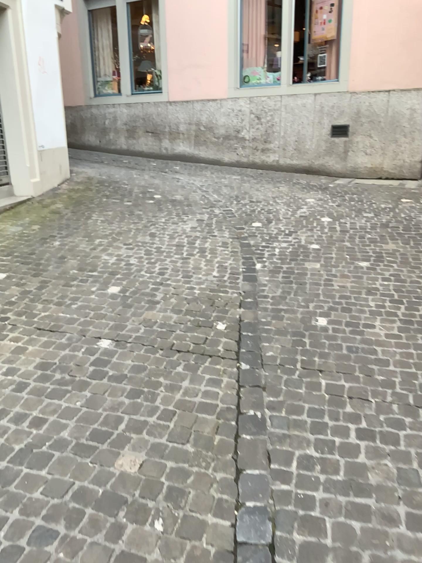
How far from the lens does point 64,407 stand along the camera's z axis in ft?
7.40

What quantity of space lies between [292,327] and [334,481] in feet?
4.13

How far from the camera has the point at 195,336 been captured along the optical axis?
2.91m

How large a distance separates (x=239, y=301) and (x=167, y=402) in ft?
4.02

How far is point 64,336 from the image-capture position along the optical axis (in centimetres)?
288

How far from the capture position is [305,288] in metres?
3.56

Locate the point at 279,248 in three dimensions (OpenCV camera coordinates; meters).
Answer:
(0.64, -0.25, 4.35)

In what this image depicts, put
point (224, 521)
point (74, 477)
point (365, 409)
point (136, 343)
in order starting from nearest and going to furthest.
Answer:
point (224, 521), point (74, 477), point (365, 409), point (136, 343)

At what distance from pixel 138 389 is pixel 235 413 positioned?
20.3 inches

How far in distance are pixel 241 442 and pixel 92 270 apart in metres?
2.28

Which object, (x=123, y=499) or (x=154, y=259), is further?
(x=154, y=259)

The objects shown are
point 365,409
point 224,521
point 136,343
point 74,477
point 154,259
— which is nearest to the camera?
point 224,521

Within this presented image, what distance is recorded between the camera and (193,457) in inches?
77.6

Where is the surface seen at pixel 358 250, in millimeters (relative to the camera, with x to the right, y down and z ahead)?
(1336, -222, 4242)

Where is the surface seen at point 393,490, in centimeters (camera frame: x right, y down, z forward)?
(69, 81, 178)

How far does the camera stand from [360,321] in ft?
10.0

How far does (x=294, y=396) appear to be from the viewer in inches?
92.0

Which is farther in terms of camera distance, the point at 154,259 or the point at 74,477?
the point at 154,259

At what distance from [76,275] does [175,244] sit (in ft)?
3.45

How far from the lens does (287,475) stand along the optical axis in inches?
73.7

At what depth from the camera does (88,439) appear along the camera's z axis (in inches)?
80.5

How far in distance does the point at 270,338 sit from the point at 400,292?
1188 mm
